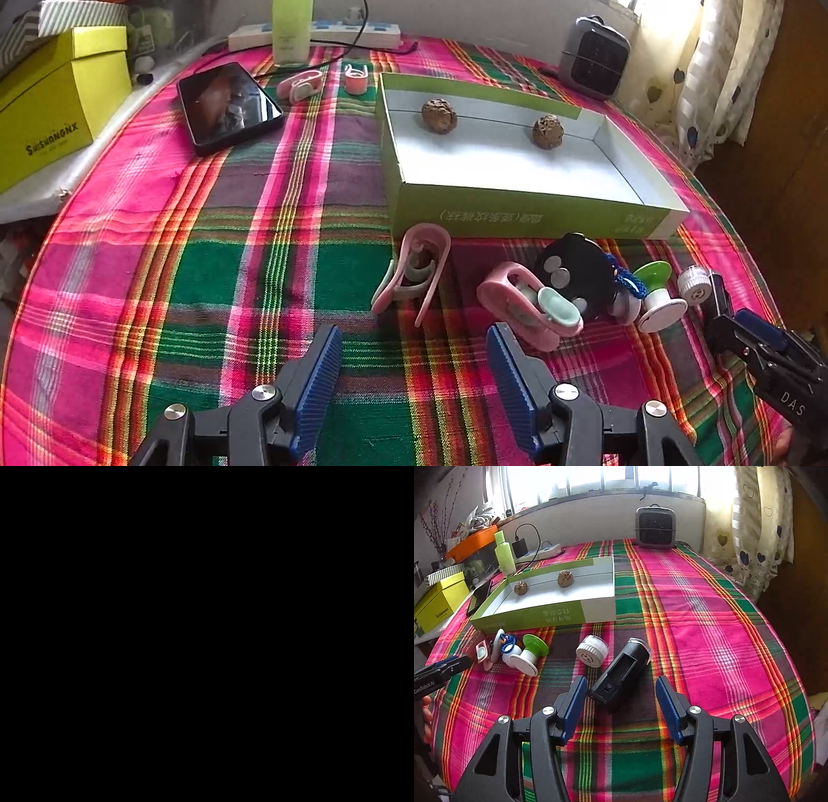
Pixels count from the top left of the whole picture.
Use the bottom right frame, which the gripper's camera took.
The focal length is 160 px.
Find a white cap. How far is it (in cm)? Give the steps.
Position in the image: (592, 650)
Opposite edges: (580, 642), (604, 659)
Apparent size = √((604 - 580)² + (659 - 642)²) = 29 px
Real size ≈ 2.6 cm
Depth = focal length · real size / apparent size = 160 · 2.6 / 29 = 14.3 cm
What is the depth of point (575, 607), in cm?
17.4
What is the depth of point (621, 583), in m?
0.261
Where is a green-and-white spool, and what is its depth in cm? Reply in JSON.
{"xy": [530, 654], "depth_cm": 14.0}
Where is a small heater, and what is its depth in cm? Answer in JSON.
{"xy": [655, 527], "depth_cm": 35.7}
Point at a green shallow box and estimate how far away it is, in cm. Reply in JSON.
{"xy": [530, 618], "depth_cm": 18.2}
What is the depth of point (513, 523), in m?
0.455
